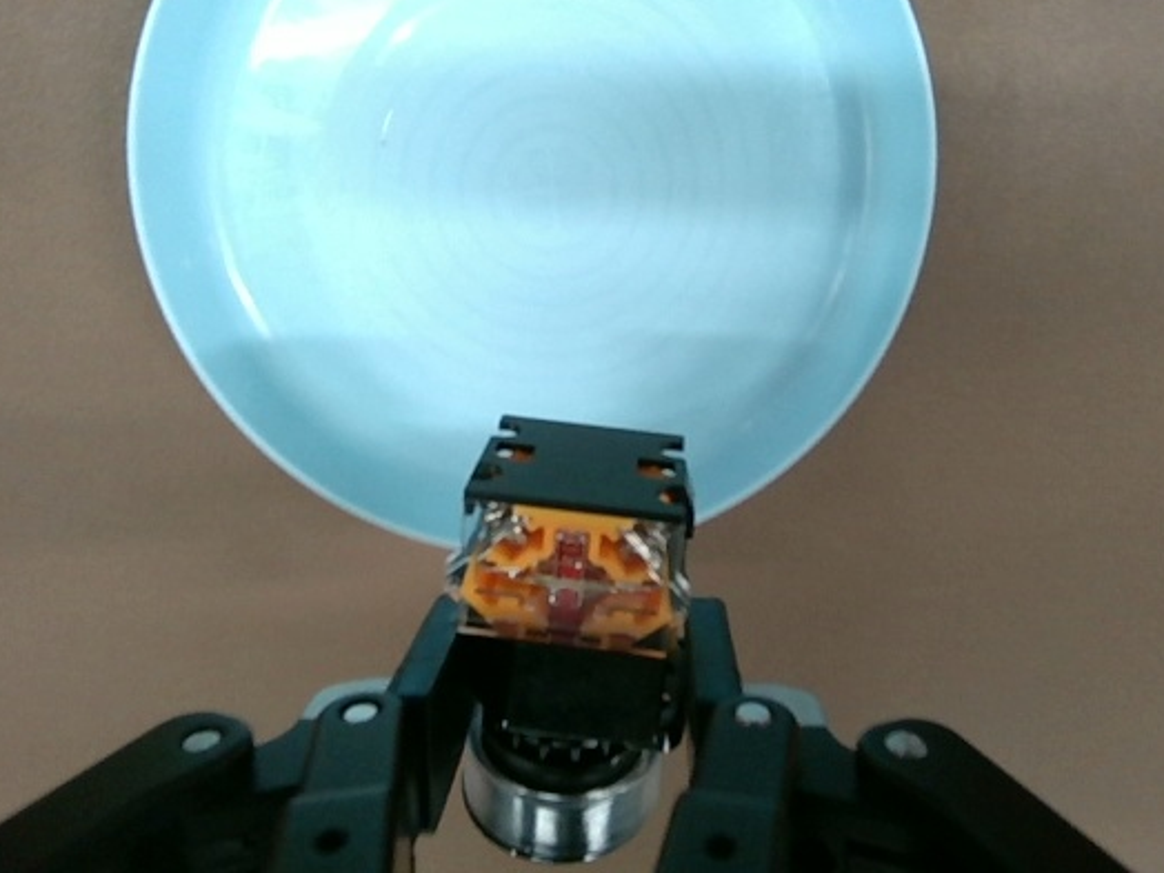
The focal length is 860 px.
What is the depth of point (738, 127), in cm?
21.1
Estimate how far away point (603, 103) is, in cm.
20.5
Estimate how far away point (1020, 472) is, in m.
0.262
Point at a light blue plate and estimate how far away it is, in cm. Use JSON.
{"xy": [532, 116], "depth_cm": 20.3}
